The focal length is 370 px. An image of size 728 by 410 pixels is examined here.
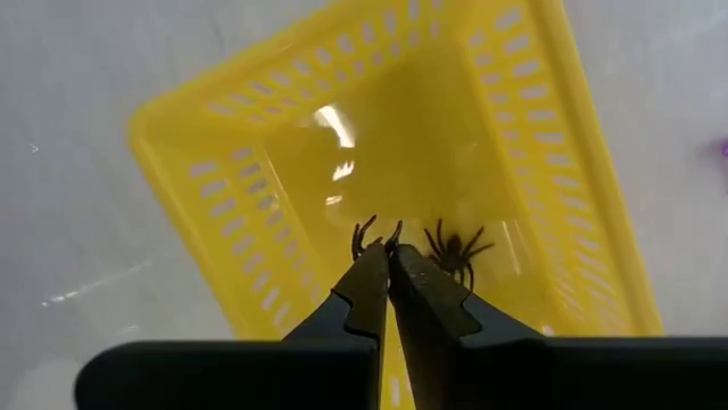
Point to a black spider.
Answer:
[360,247]

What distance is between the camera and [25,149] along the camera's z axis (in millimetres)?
165

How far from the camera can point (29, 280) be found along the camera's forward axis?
0.18 m

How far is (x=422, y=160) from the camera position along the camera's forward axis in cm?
14.8

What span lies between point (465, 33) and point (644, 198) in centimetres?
10.0

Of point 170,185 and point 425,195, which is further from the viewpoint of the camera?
point 425,195

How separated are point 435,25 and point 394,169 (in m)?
0.06

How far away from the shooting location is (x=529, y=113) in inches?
4.40

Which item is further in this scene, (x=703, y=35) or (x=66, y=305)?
(x=66, y=305)

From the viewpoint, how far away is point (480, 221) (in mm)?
152

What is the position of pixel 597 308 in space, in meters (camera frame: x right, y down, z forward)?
(0.080, 0.036, 0.125)

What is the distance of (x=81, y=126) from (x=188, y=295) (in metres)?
0.09

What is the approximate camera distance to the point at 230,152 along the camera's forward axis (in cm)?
13.0

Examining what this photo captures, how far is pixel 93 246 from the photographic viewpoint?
0.17 m

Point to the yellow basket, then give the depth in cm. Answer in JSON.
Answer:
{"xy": [228, 181], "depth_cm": 12.6}

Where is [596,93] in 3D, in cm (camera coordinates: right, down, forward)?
(9.0, -4.2, 14.1)

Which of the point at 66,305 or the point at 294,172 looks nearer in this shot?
the point at 294,172

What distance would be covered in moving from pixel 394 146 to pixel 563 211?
65 millimetres

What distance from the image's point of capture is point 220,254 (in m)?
0.11
